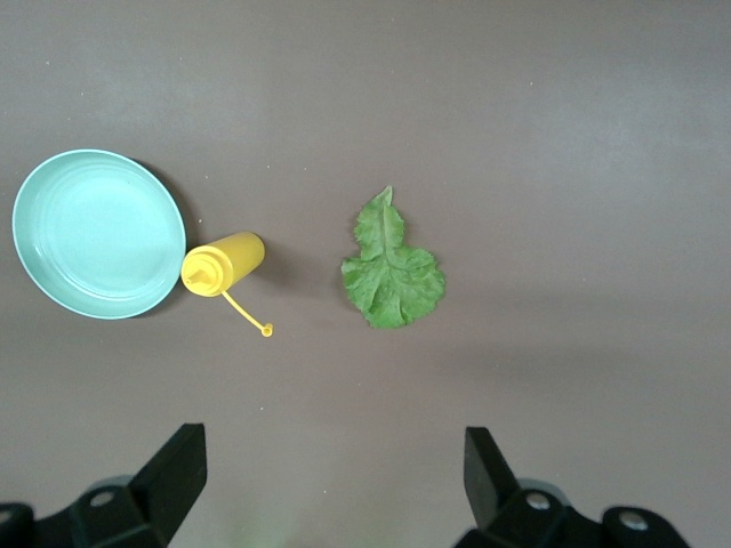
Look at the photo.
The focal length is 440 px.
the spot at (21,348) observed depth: 56.6 centimetres
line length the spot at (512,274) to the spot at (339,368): 24.9 centimetres
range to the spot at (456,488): 61.4 centimetres
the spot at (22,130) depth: 50.8 centimetres
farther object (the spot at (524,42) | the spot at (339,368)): the spot at (339,368)
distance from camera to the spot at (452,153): 51.7 centimetres
